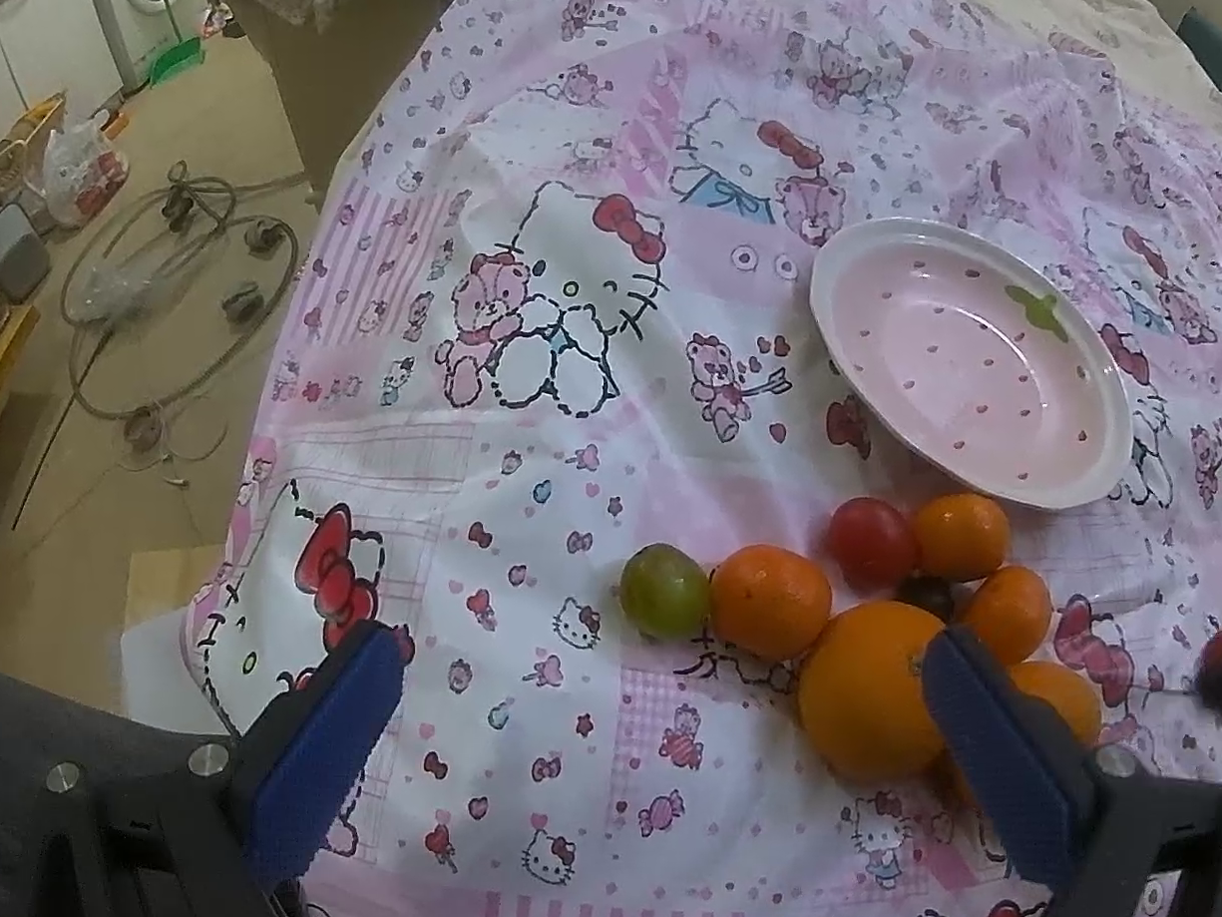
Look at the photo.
Shove the green-red tomato at pixel x=664, y=592 toward the red tomato at pixel x=872, y=542: does it go right or left in this picture? Answer in JSON. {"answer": "right"}
Turn this picture upside down. Is the green-red tomato at pixel x=664, y=592 then on the left or right of the biggest orange at pixel x=867, y=691? Answer in JSON. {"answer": "right"}
